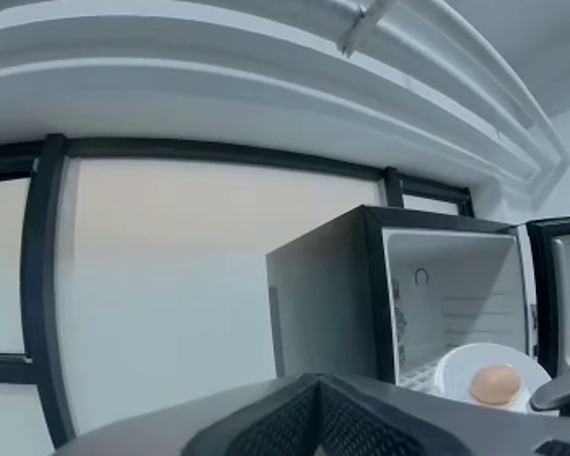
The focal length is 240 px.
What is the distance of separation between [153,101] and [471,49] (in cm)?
123.3

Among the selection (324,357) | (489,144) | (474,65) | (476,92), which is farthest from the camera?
(489,144)

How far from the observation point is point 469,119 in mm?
1248

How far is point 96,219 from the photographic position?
33.93 inches

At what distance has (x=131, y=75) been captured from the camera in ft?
2.40

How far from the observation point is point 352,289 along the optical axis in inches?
9.31

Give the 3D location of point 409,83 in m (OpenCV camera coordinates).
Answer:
(0.596, -0.733, 1.055)

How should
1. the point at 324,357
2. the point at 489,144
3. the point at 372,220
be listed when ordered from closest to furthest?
1. the point at 372,220
2. the point at 324,357
3. the point at 489,144

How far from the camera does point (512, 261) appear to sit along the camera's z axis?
1.182 feet

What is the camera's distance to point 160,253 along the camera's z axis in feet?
2.99

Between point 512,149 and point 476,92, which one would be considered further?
point 512,149

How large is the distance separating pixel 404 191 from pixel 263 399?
5.117 feet

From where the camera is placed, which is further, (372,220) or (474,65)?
(474,65)

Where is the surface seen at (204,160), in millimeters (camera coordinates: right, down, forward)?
(-355, -299, 1066)

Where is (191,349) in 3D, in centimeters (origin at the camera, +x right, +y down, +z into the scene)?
(-36.4, 45.2, 84.7)

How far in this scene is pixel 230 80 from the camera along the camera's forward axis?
0.86 meters

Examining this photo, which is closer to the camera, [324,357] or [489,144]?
[324,357]

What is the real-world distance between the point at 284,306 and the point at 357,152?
1033 mm

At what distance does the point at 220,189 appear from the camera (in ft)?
3.47

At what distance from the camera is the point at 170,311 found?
0.86 meters

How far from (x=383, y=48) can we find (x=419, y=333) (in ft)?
3.25

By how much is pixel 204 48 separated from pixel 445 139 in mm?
1368

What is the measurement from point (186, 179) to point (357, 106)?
0.82 meters
